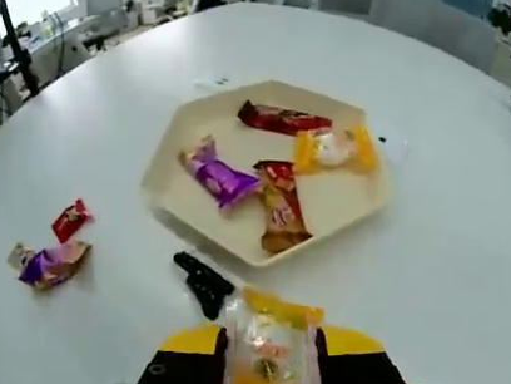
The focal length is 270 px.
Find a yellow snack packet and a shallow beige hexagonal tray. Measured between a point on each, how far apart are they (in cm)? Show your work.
Yellow snack packet: pixel (322, 148), depth: about 22.4 cm
Shallow beige hexagonal tray: pixel (338, 198), depth: about 21.1 cm
Difference in the image plane: about 4.5 cm
Depth difference = 22.4 - 21.1 = 1.3 cm
Total distance = sqrt(difference in the image plane^2 + depth difference^2) = sqrt(4.5^2 + 1.3^2) = 4.7 cm
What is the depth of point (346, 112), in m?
0.256
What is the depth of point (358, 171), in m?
0.224
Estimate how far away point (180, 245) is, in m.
0.192
